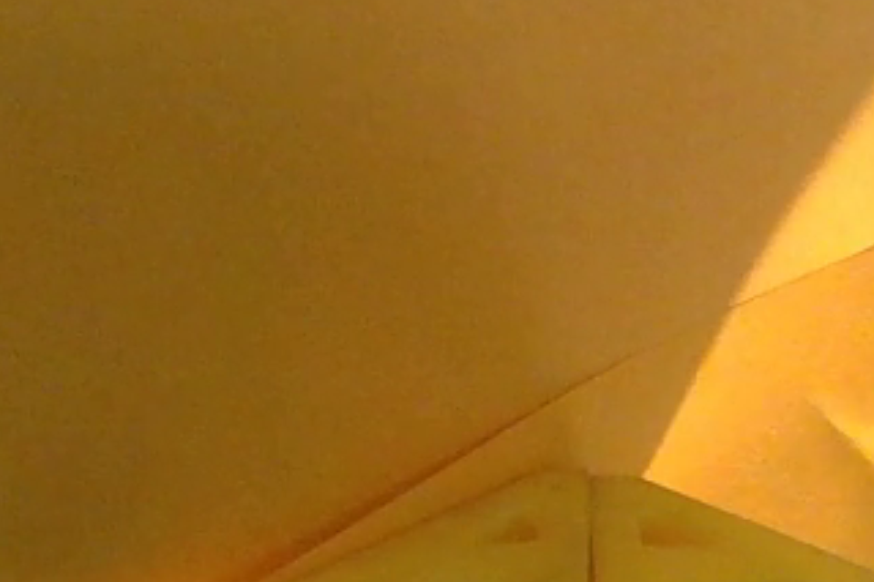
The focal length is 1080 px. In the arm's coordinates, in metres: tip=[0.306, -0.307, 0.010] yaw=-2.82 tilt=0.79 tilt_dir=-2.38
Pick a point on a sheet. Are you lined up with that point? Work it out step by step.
Sheet: at (378, 23)
Going straight down, the gripper lands at: (565, 524)
Offset right in the picture ≈ -0.018 m
Offset up in the picture ≈ 0.044 m
Picture right, in the arm's axes = (cos(yaw), sin(yaw)) = (cos(-2.82), sin(-2.82)) = (-0.949, -0.316)
Picture up, in the arm's axes = (-sin(yaw), cos(yaw)) = (0.316, -0.949)
Move = offset right × picture right + offset up × picture up = -0.018 × (-0.949, -0.316) + 0.044 × (0.316, -0.949) = (0.031, -0.036) m
Goal = tip + move = (0.306, -0.307) + (0.031, -0.036) = (0.337, -0.343) m
Length of the move = √(0.031² + (-0.036)²) = 0.048 m
Lined up (within 0.02 m)? 0.048 ≥ 0.02, so no
